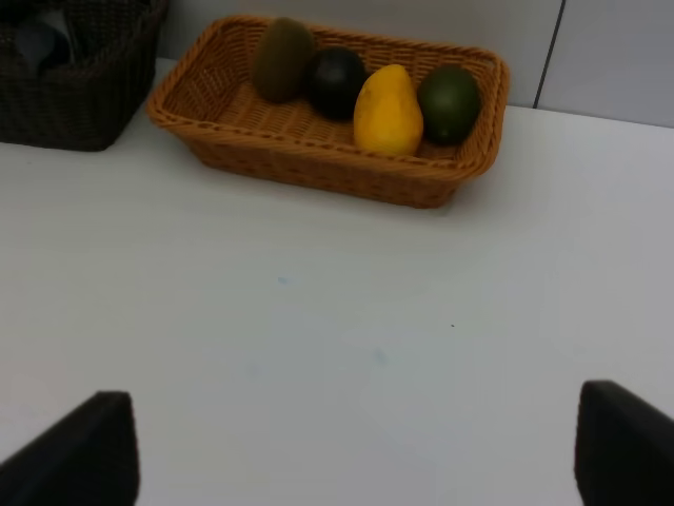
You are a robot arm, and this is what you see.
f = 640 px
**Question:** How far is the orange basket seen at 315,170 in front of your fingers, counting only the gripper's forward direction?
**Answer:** about 17.3 inches

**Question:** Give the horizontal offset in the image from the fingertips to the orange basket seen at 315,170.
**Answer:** left: 0.4 inches

